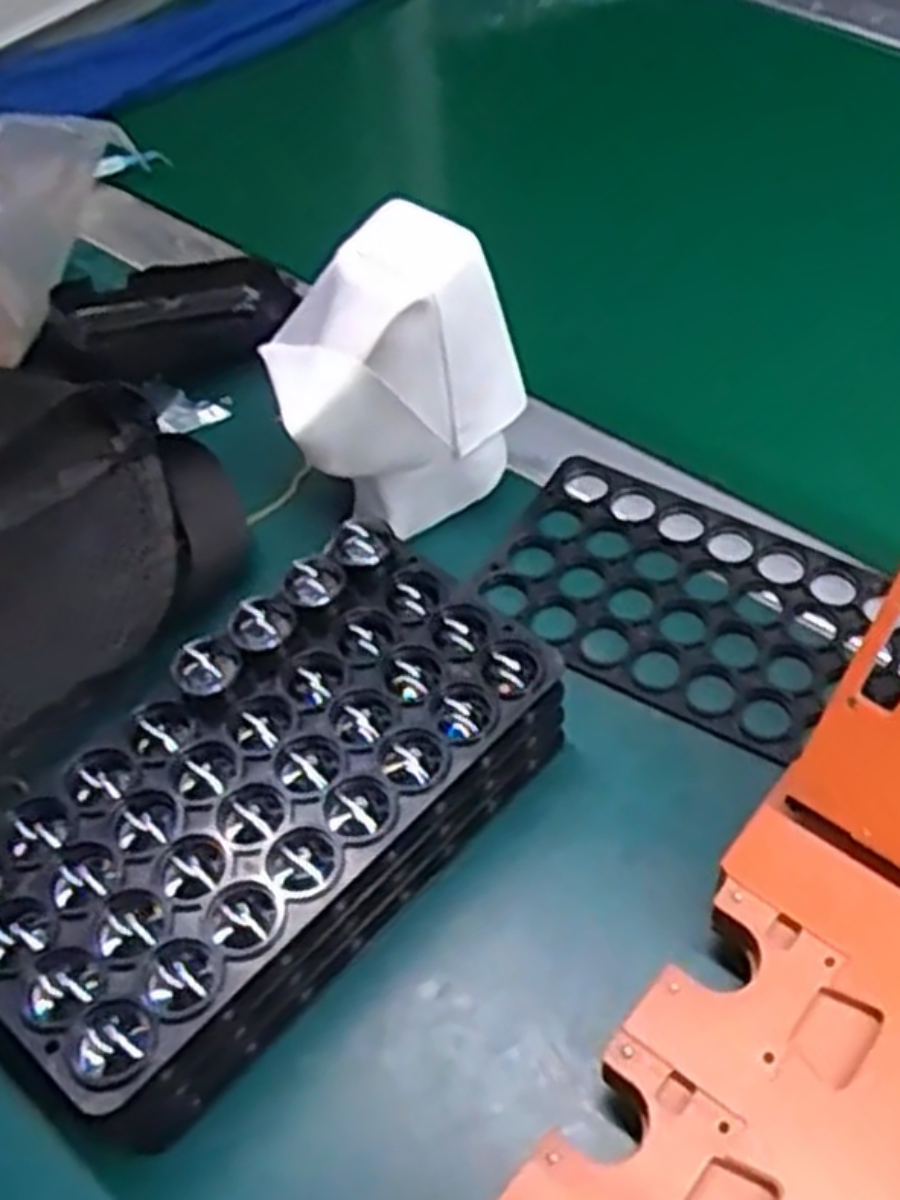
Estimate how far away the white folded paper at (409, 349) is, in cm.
47.0
